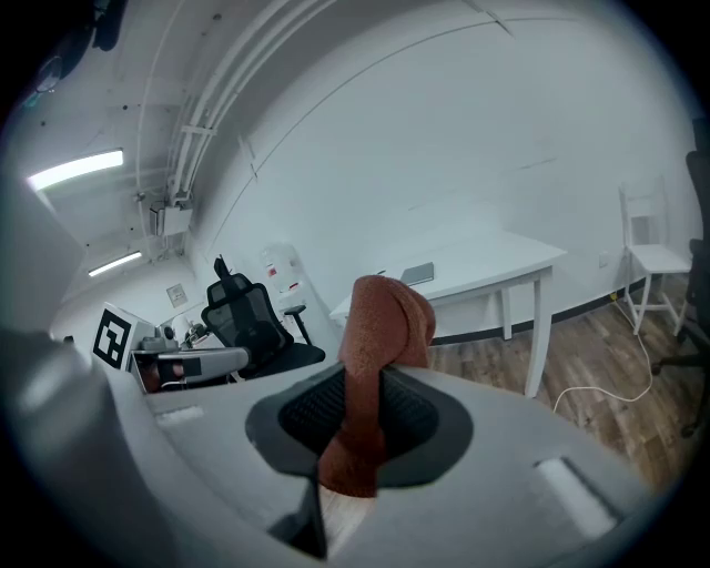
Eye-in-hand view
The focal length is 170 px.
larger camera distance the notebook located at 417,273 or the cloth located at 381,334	notebook
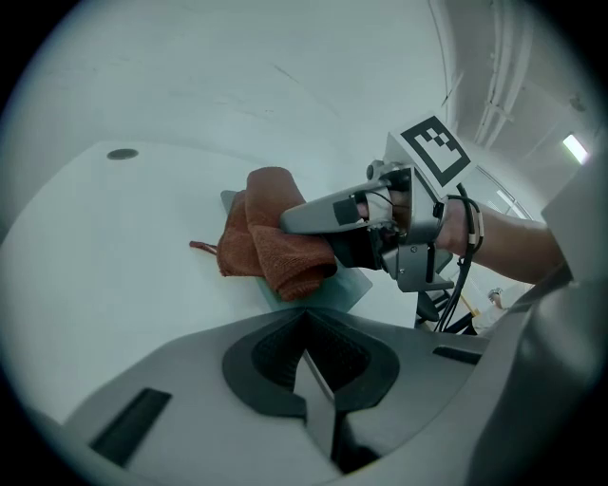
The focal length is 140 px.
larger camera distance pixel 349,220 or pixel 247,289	pixel 247,289
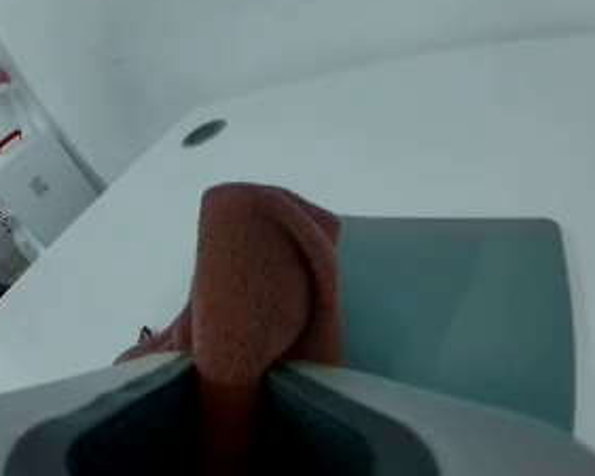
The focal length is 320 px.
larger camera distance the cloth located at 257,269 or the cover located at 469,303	cover
